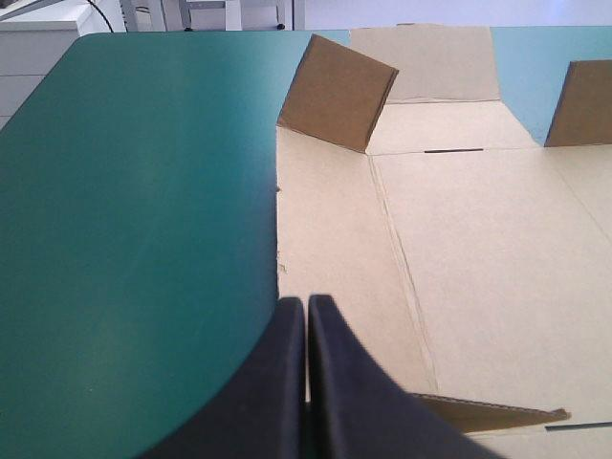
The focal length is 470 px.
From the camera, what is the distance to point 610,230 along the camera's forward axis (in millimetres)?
390

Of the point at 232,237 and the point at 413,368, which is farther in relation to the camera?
the point at 232,237

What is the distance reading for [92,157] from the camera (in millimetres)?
474

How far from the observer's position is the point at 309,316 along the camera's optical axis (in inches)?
4.07

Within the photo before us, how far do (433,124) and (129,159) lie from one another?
1.050 ft

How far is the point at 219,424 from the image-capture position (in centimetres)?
6.7

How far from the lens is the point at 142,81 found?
59.8cm

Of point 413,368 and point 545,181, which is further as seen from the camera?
point 545,181

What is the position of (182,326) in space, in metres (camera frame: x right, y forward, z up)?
(-0.082, 0.323, -0.082)

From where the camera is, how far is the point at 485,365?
29.9 centimetres

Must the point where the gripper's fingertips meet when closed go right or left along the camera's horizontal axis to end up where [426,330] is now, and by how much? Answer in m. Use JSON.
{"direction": "right", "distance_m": 0.082}

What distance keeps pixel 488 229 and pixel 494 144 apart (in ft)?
0.433

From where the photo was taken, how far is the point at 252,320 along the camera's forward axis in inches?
12.84

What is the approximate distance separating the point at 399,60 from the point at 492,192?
237mm

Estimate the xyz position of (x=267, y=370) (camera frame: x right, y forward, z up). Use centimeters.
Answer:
(-0.6, 8.2, -2.9)

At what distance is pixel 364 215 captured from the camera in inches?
15.95

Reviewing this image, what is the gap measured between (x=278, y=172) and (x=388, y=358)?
17.0 cm

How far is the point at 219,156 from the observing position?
47.5 centimetres

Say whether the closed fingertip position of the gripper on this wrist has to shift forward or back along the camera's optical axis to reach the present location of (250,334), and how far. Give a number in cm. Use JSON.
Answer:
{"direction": "forward", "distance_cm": 19.8}

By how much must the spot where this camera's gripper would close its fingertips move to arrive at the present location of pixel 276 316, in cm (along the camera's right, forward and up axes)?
(-0.7, -1.7, 0.7)

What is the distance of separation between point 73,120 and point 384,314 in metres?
0.405

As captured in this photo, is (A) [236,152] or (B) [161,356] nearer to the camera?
(B) [161,356]

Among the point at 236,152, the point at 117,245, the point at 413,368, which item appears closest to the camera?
the point at 413,368

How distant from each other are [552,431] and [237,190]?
0.967 ft

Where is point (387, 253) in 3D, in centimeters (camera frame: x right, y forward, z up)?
(6.7, 37.1, -3.8)

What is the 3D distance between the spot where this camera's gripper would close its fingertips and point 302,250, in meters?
0.218

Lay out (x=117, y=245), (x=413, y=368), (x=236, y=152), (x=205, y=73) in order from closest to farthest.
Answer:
(x=413, y=368)
(x=117, y=245)
(x=236, y=152)
(x=205, y=73)
